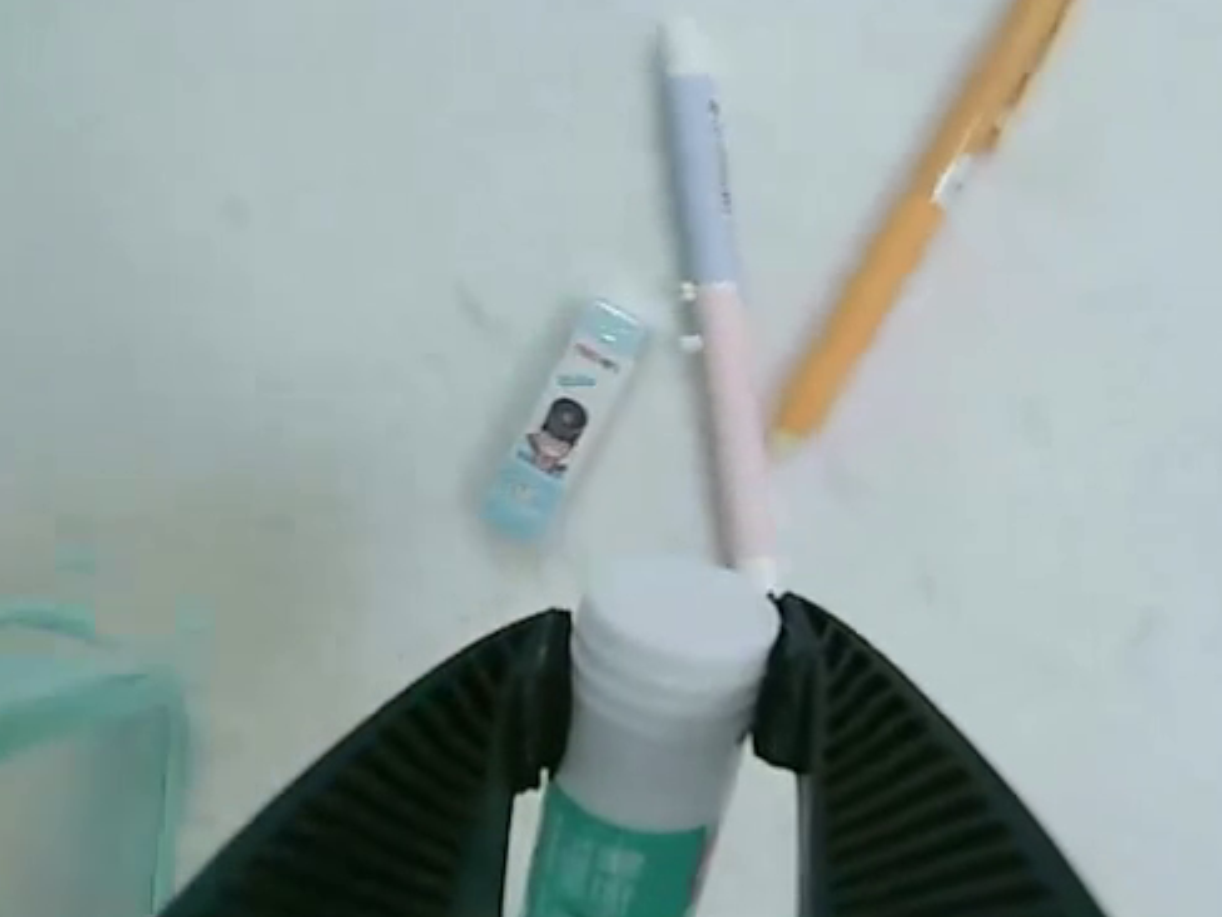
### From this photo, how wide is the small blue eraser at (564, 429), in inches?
0.7 in

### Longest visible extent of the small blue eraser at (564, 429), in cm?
6.1 cm

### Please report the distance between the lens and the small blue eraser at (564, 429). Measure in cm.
26.9 cm

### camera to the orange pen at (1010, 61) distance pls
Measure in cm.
24.7 cm

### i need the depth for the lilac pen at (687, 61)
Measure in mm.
254 mm

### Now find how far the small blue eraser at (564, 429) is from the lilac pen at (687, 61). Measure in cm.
8.8 cm

